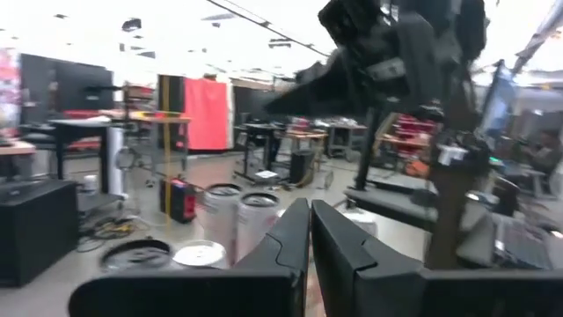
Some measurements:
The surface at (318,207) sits 9.5 cm from the camera.
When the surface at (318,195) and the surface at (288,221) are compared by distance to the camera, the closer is the surface at (288,221).
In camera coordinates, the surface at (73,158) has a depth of 466.1 cm.
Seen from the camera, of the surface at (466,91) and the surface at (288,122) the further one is the surface at (288,122).
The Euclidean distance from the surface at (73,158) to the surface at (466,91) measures 567.7 cm.
